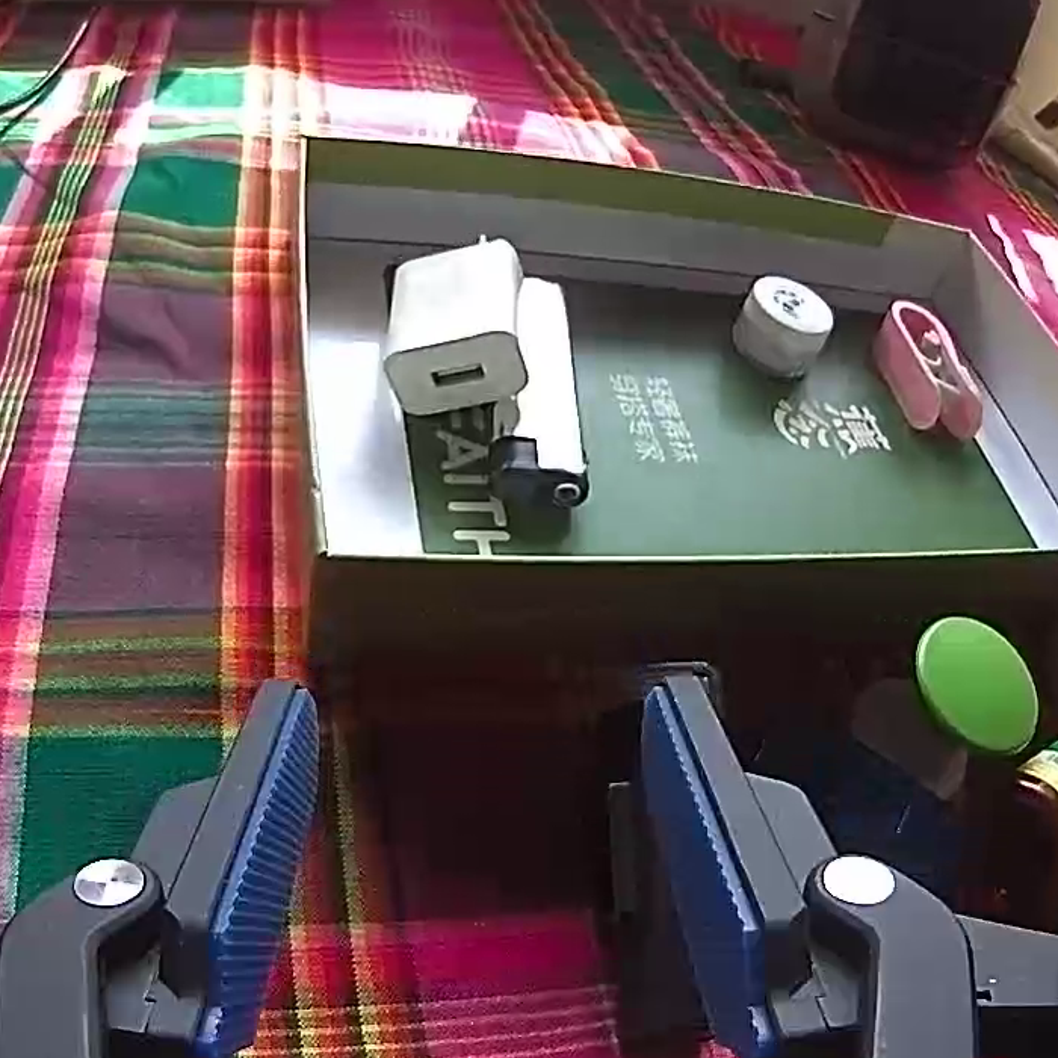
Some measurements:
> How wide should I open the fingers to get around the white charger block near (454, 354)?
3.1 centimeters.
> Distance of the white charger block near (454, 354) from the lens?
21.5 centimeters.
